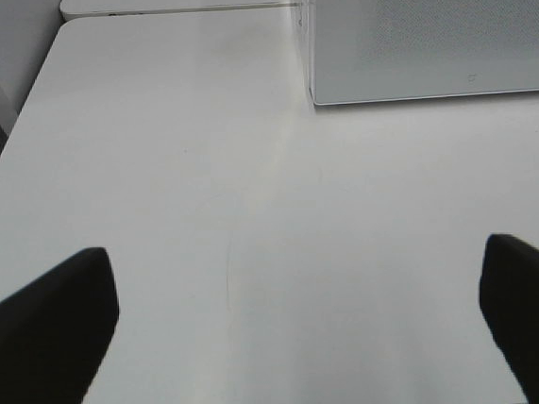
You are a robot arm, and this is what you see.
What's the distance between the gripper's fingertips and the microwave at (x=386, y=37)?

40.2 cm

